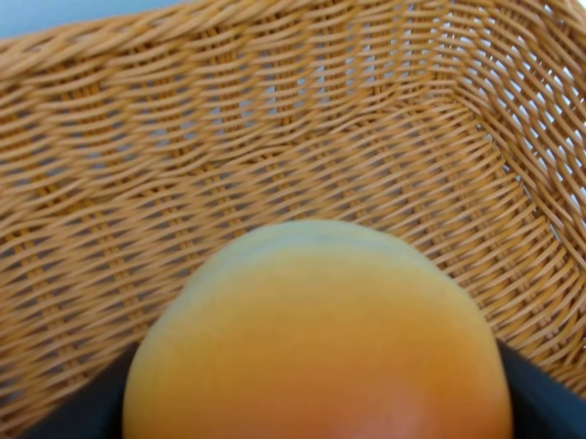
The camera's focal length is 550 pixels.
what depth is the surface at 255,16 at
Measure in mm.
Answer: 202 mm.
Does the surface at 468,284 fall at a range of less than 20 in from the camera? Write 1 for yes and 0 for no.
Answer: 1
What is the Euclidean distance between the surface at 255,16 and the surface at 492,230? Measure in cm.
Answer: Around 13.7 cm, point to point.
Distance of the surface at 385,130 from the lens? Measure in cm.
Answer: About 26.0 cm from the camera.
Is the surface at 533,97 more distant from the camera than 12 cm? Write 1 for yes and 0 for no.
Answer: 1
